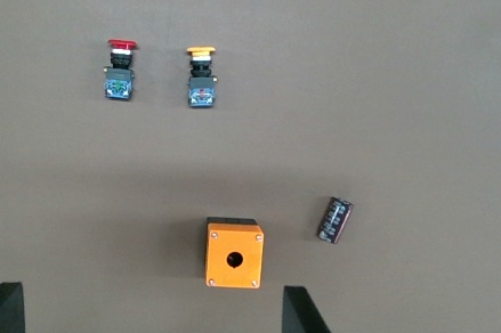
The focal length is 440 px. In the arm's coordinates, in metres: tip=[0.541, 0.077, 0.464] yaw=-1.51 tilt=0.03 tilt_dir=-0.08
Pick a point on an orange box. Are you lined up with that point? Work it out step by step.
Orange box: pixel (235, 240)
Where the gripper would land: (174, 151)
Offset right in the image ≈ 0.080 m
Offset up in the image ≈ -0.113 m
Image right, in the arm's axes = (cos(yaw), sin(yaw)) = (cos(-1.51), sin(-1.51)) = (0.061, -0.998)
Image up, in the arm's axes = (-sin(yaw), cos(yaw)) = (0.998, 0.061)
Move = offset right * image right + offset up * image up = 0.080 * (0.061, -0.998) + (-0.113) * (0.998, 0.061) = (-0.108, -0.087) m
Goal = tip + move = (0.541, 0.077) + (-0.108, -0.087) = (0.433, -0.010) m
Distance to move = sqrt((-0.108)^2 + (-0.087)^2) = 0.139 m
Lined up (within 0.02 m)? 0.139 >= 0.02, so no
